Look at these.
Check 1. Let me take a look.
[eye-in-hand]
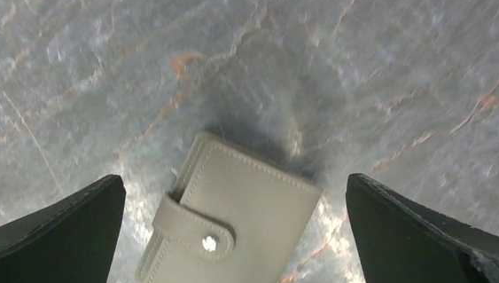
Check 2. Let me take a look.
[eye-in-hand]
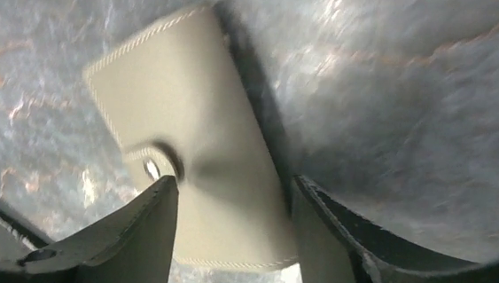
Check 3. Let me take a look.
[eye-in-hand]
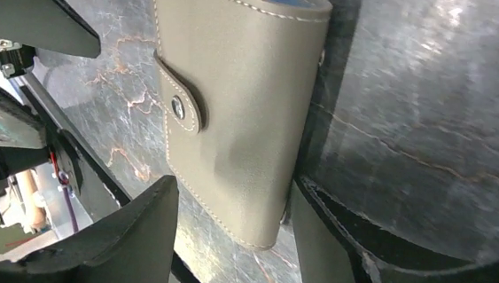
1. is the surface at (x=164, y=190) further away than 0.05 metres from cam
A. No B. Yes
B
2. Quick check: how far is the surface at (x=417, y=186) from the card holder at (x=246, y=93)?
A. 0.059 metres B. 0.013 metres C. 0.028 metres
A
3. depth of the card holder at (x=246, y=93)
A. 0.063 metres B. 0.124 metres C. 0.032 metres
B
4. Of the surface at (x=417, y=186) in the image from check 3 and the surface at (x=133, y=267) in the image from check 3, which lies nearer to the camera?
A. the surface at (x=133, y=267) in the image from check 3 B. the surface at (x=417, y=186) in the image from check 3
A
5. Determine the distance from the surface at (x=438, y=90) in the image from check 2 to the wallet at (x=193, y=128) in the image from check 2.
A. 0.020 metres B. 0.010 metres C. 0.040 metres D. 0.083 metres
D
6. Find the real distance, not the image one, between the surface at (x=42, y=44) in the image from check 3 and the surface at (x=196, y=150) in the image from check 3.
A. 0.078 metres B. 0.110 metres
B
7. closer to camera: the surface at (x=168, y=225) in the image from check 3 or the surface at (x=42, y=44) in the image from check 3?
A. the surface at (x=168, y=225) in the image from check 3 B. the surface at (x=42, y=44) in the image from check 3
A
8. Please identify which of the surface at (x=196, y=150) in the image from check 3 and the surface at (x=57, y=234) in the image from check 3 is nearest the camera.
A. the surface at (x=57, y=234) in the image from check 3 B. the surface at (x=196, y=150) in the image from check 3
B
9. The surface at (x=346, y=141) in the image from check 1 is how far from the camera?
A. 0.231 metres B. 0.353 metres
A
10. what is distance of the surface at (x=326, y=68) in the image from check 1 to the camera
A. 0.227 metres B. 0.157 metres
A
